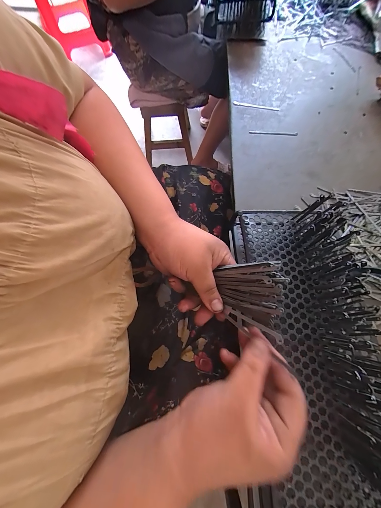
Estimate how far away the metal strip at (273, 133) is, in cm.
45.9
